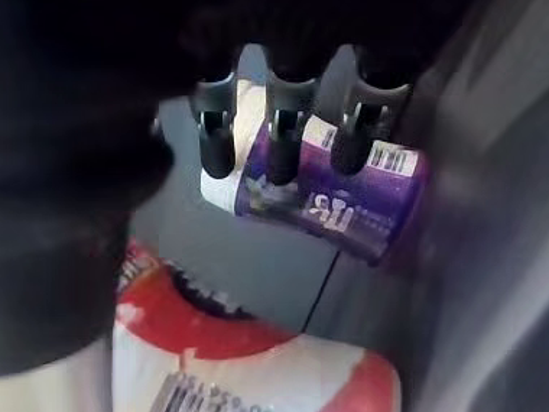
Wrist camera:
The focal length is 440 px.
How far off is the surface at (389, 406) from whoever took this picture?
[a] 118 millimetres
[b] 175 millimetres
[a]
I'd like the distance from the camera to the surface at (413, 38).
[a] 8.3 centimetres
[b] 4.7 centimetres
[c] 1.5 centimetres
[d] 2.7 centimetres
[a]
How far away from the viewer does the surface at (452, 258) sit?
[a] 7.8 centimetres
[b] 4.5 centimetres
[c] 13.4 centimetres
[c]
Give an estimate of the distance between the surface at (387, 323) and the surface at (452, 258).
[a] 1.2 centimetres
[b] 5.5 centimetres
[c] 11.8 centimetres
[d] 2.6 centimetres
[b]
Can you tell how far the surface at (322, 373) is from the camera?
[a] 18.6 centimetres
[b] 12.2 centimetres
[b]
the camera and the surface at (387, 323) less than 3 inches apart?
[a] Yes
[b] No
[b]
